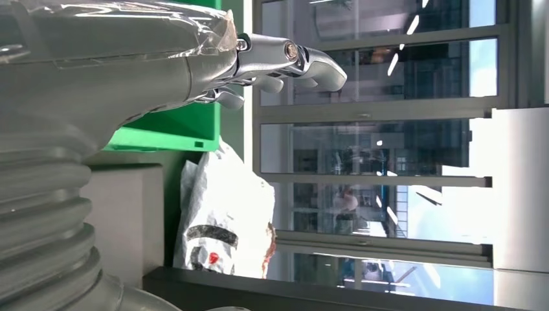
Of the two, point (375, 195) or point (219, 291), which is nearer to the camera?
point (219, 291)

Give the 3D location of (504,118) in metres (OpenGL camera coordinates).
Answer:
(1.506, 0.254, -1.814)

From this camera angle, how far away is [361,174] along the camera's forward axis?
2193 mm

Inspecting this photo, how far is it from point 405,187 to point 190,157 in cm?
195.8

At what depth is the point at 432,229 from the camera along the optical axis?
2040mm

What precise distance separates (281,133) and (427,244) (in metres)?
1.402

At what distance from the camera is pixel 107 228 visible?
31.4cm

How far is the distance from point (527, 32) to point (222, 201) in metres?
2.362

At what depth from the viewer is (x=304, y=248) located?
7.481 ft

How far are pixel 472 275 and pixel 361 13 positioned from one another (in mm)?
2120

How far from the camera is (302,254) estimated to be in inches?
91.07

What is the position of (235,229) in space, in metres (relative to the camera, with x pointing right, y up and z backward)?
(-0.074, -0.129, -0.502)

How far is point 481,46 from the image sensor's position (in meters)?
1.949

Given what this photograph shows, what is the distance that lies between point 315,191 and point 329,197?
12.4cm

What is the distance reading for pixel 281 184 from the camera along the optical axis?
2.385m

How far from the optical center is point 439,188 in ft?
6.649

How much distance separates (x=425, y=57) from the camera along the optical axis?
6.787 feet

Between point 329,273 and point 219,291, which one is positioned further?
point 329,273

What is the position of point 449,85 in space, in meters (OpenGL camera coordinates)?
(1.264, 0.521, -2.011)

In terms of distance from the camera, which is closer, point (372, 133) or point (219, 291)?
point (219, 291)

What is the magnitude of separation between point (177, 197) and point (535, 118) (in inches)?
88.56
